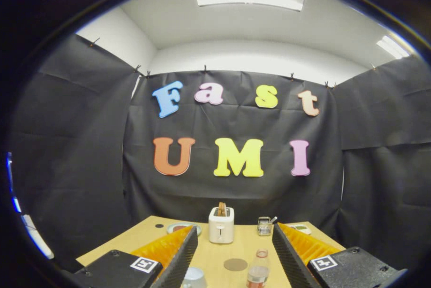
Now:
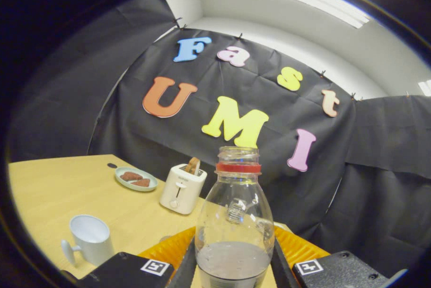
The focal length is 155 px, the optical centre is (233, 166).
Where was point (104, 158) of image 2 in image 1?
[149, 222]
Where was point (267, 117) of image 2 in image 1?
[261, 142]
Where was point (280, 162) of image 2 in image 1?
[286, 175]
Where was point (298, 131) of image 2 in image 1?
[290, 143]
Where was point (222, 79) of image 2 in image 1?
[210, 122]
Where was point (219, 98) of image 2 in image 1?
[216, 142]
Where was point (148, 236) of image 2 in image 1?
[215, 264]
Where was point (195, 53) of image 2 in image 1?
[175, 103]
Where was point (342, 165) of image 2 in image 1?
[340, 153]
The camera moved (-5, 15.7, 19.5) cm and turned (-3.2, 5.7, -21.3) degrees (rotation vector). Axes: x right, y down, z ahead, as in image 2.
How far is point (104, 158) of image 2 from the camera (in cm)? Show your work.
Same point in image 1: (149, 222)
Lens distortion: too large to triangulate
Depth by eye: about 62.1 cm
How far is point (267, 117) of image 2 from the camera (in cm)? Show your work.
Same point in image 1: (261, 142)
Lens distortion: too large to triangulate
Depth by eye: about 89.8 cm
